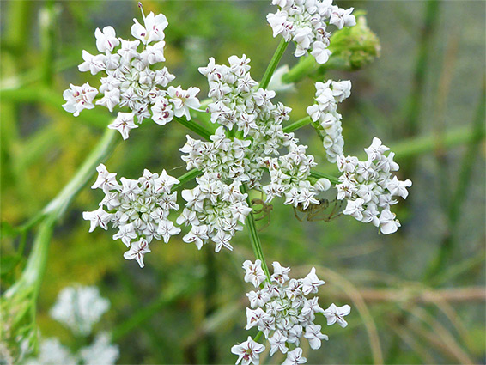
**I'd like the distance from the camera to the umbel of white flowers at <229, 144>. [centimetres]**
14.3

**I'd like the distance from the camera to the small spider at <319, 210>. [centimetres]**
14.9

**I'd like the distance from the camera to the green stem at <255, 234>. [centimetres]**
14.5

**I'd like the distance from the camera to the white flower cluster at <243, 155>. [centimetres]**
14.3

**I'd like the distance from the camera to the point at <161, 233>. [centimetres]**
14.0

